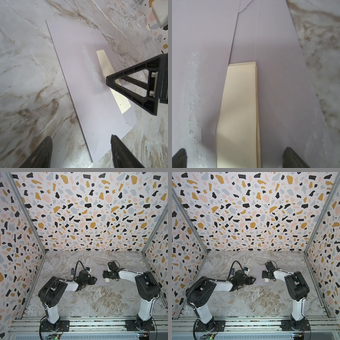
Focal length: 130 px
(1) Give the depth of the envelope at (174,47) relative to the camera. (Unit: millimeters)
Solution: 111 millimetres.
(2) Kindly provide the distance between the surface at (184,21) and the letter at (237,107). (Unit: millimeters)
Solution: 90 millimetres.
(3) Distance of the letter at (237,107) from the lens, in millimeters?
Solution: 105 millimetres.
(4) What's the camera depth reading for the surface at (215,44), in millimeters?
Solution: 109 millimetres.
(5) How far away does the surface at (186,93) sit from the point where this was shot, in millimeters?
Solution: 110 millimetres.
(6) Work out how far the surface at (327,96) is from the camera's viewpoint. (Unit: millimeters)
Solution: 103 millimetres.
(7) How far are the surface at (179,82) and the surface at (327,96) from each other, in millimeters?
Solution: 123 millimetres.
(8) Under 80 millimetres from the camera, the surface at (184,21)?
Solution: No.
